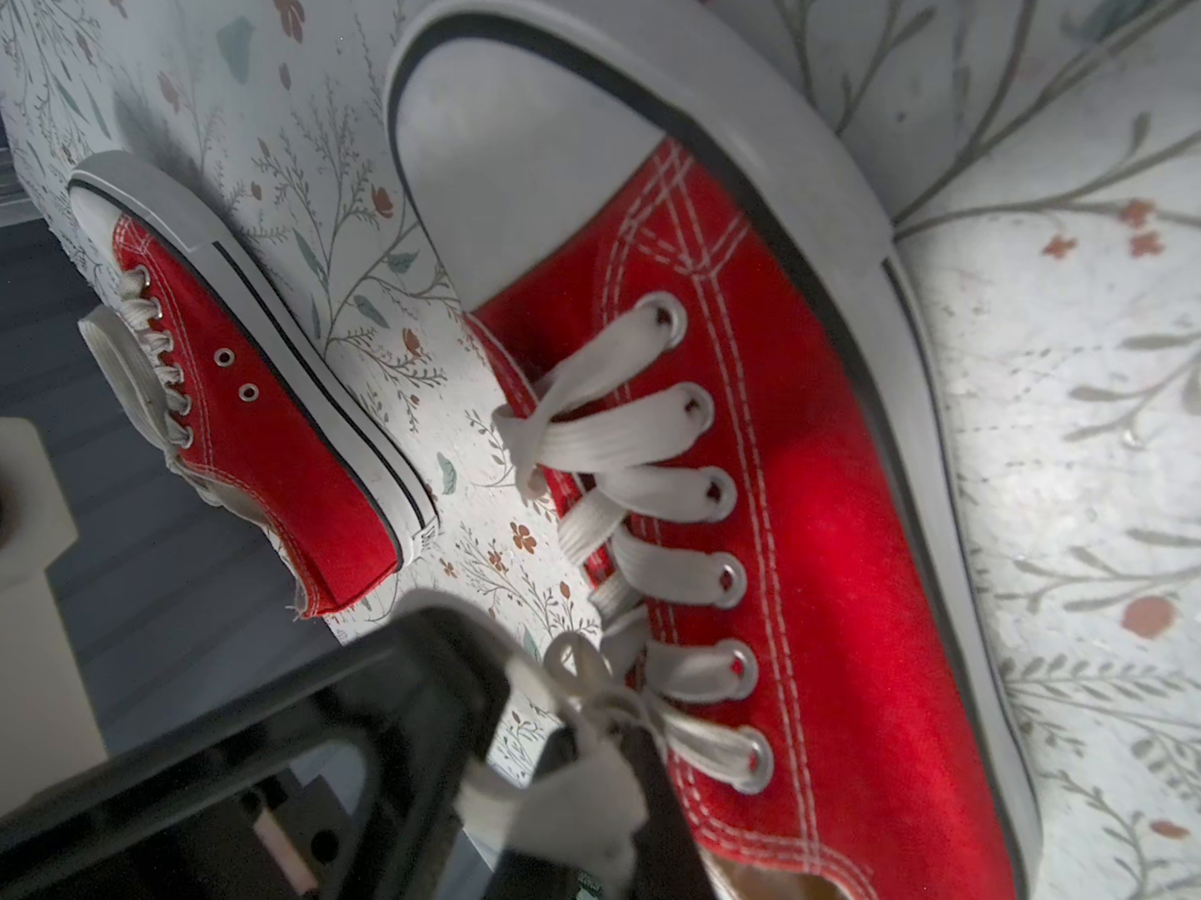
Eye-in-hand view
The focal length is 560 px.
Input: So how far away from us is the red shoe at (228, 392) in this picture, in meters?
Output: ~0.262 m.
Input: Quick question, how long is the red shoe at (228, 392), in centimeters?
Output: ~23.3 cm.
